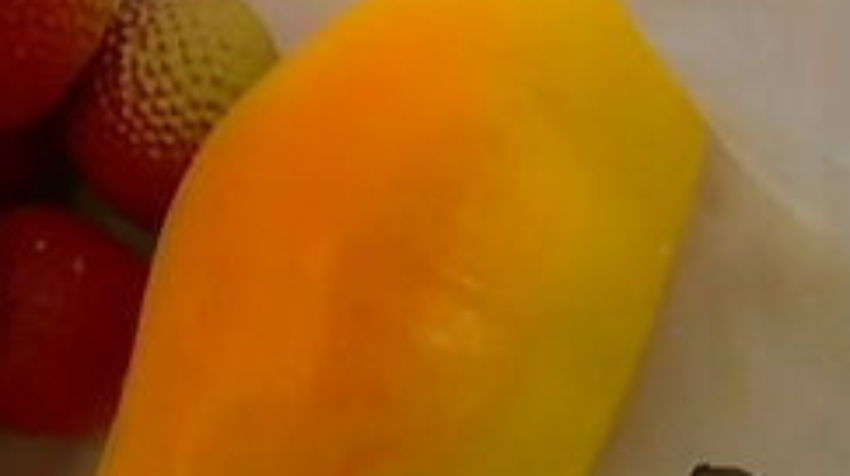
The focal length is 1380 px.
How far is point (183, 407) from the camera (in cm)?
17.4
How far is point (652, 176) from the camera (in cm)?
17.7
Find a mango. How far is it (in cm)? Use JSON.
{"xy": [386, 330], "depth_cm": 16.4}
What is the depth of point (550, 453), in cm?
16.9
